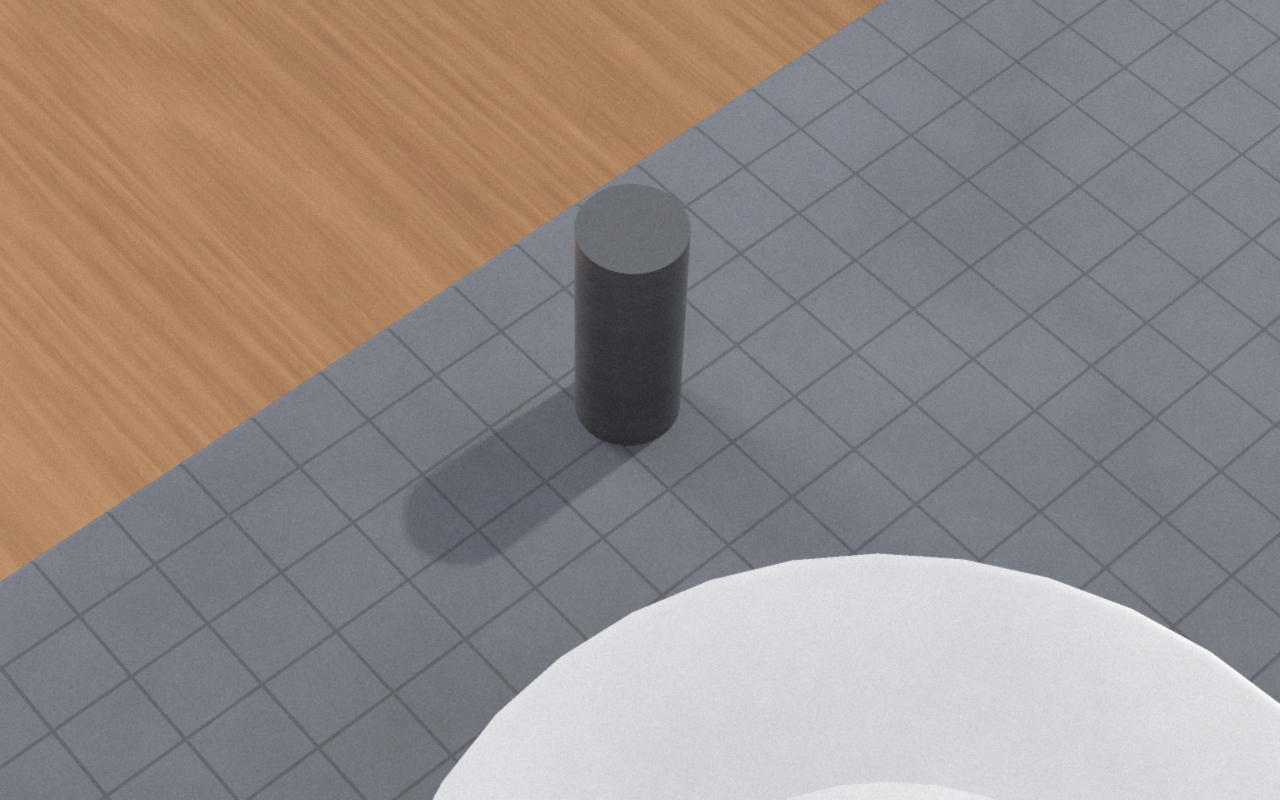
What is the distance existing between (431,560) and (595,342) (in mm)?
60

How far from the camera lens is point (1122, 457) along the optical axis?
1.740 feet

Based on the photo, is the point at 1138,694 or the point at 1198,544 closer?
the point at 1138,694

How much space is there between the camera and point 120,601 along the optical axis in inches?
19.79

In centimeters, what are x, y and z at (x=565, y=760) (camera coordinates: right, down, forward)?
(-1.5, 7.2, 46.5)

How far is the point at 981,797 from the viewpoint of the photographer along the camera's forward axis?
47.5cm

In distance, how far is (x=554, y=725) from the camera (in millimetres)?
467

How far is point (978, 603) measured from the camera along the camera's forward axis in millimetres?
485

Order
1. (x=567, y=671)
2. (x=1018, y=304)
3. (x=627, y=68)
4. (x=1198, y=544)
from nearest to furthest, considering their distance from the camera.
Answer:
(x=567, y=671)
(x=1198, y=544)
(x=1018, y=304)
(x=627, y=68)

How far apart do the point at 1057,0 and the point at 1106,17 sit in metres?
0.014

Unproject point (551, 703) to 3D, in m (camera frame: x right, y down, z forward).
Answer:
(-0.018, 0.061, 0.468)

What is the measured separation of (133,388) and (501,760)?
87.1cm

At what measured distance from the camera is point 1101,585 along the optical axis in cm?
51.0

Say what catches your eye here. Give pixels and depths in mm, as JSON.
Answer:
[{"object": "cylinder", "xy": [630, 312], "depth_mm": 489}]

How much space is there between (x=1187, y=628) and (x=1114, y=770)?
1.82 inches

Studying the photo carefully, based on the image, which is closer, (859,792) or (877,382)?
(859,792)

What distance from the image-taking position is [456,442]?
0.529 meters

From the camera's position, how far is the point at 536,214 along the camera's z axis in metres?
1.370
